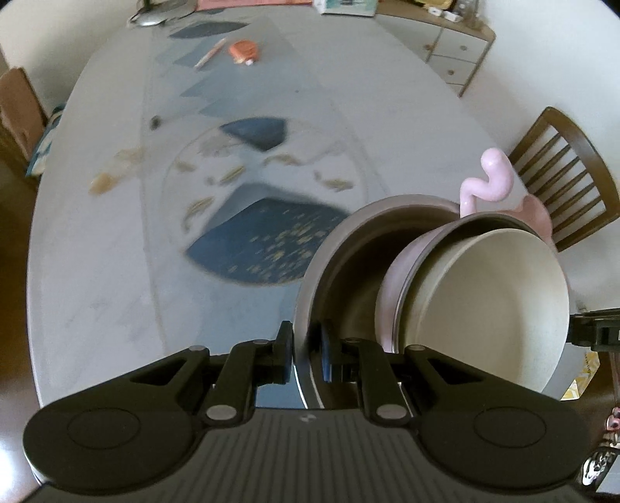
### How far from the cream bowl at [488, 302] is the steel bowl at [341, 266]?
85mm

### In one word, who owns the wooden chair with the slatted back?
Unknown

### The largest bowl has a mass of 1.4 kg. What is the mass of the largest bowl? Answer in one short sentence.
The largest bowl has a mass of 1.4 kg.

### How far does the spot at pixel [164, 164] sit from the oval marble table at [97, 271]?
160mm

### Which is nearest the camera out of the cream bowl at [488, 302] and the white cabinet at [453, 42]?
the cream bowl

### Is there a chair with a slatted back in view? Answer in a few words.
Yes, there is.

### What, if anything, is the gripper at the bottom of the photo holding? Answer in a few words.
The rim of a metal bowl

